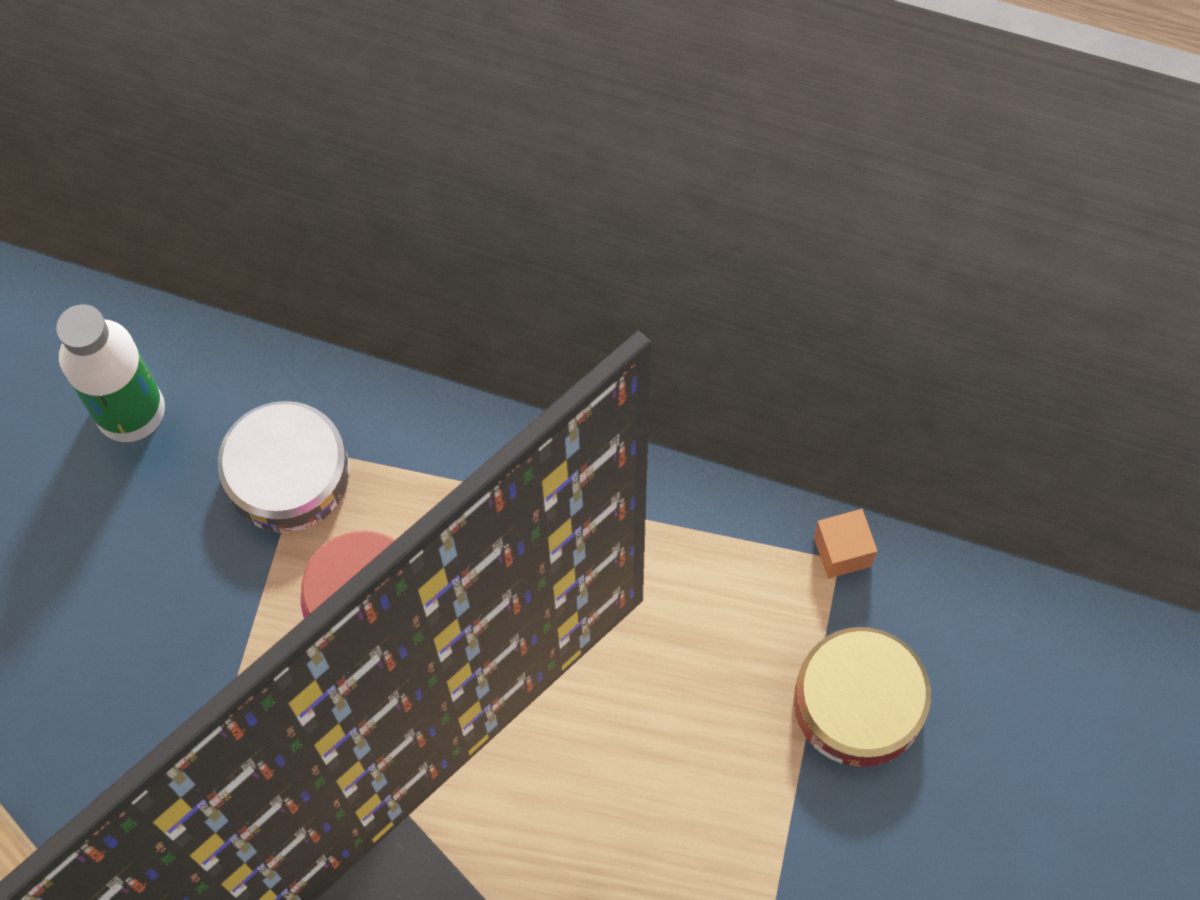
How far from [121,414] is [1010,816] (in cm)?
63.9

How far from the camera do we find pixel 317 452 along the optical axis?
1288mm

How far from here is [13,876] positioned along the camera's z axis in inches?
29.34

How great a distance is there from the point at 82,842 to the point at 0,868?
44.2 cm

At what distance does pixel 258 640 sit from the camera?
127.5 centimetres

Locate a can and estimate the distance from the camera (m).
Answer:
(284, 466), 1.285 m

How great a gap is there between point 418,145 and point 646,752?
0.587 meters

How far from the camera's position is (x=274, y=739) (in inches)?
33.01

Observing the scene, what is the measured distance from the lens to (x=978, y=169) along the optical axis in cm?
134.2

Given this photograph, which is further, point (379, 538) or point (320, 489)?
point (320, 489)

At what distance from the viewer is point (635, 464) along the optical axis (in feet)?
3.102

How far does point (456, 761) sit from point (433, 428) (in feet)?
0.988

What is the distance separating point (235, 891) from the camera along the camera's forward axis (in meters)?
0.962

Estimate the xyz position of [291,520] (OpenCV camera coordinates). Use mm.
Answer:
(-205, 47, 1281)

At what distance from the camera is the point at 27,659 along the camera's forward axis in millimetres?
1272

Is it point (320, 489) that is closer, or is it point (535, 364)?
point (320, 489)

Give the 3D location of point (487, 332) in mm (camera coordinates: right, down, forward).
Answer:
(-110, -114, 1876)

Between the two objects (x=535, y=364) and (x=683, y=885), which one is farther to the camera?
(x=535, y=364)
